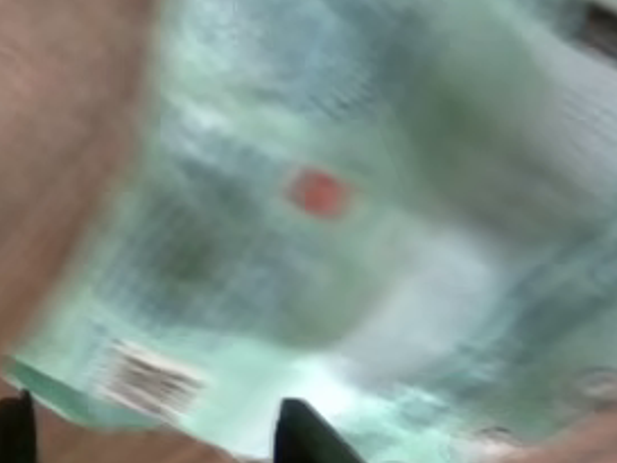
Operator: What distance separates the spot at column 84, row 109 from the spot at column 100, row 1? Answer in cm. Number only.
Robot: 2.1
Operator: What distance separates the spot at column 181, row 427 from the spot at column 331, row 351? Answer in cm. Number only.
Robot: 3.5
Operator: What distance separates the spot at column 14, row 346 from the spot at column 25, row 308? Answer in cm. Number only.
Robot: 1.4
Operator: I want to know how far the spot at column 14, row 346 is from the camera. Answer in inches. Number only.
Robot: 6.5
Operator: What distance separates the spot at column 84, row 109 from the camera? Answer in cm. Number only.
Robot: 12.5
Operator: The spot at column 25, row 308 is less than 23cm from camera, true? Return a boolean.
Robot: True
